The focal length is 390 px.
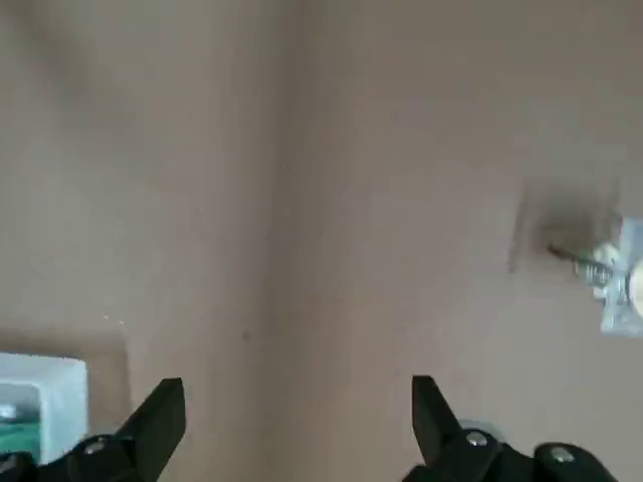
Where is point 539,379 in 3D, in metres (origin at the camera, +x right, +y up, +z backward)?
(0.329, -0.208, -0.587)

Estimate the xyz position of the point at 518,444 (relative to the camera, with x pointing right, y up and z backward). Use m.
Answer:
(0.308, -0.318, -0.606)

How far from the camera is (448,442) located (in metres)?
0.097

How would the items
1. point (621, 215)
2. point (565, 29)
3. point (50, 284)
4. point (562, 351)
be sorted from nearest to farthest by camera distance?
1. point (565, 29)
2. point (621, 215)
3. point (562, 351)
4. point (50, 284)

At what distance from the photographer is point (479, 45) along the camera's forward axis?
51.7 centimetres

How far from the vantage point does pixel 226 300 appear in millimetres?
603

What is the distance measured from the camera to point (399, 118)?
21.28 inches

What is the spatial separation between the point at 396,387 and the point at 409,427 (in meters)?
0.072

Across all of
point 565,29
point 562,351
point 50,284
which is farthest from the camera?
point 50,284

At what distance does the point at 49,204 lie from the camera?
0.598 m

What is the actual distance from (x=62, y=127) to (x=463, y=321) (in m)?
0.667

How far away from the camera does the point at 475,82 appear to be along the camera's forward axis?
525 mm

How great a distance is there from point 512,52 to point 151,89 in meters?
0.505

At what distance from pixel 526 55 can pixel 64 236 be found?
0.724m

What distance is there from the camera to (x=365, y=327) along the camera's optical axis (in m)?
0.594

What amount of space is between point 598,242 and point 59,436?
0.841 m

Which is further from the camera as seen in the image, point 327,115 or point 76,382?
point 76,382

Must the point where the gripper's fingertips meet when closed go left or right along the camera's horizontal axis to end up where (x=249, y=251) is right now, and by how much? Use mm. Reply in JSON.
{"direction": "left", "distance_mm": 102}

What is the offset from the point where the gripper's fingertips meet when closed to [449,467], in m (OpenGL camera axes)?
(0.036, 0.005, 0.071)

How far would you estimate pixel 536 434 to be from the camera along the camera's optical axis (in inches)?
23.68

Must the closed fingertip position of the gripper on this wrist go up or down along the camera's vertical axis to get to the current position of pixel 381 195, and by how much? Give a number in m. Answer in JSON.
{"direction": "up", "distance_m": 0.123}

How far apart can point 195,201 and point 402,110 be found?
327 millimetres

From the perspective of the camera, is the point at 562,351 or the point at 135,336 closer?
the point at 562,351

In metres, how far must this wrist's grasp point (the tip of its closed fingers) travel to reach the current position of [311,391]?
0.497

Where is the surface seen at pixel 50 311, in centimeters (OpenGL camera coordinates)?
(-44.3, -11.3, -62.7)

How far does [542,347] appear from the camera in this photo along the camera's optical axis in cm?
57.9
